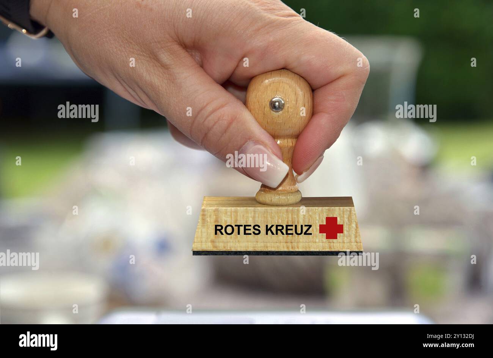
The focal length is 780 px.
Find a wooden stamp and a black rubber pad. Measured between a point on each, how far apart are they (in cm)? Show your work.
Wooden stamp: at (284, 201), depth ≈ 33.4 cm
Black rubber pad: at (272, 252), depth ≈ 32.4 cm
Offset across the image ≈ 2.2 cm
Depth offset = 33.4 − 32.4 = 1.0 cm
Total distance = √(offset across the image² + depth offset²) = √(2.2² + 1.0²) = 2.4 cm
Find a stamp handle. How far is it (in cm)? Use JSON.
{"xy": [281, 123], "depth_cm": 32.3}
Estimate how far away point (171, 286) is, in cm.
50.1
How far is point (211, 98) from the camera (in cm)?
31.4
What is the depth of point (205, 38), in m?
0.310
